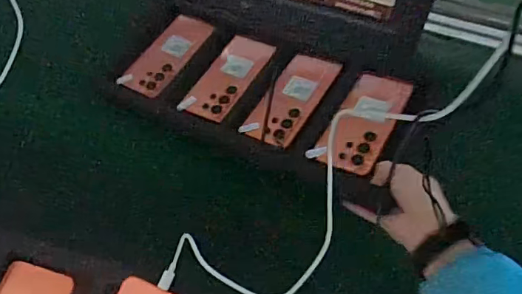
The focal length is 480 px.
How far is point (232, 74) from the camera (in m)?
0.708
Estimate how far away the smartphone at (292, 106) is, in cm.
67.9
